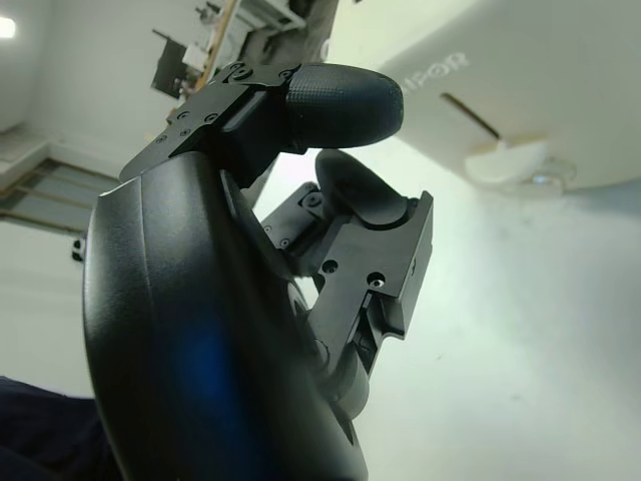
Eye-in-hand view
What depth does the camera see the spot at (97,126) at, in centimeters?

Looks like 316.9 cm.

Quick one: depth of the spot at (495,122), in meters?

That's 0.137 m.

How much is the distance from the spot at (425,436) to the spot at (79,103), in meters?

Roughly 4.031 m in a straight line.

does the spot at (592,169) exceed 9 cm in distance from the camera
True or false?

True

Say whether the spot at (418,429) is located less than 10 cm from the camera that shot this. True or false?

False

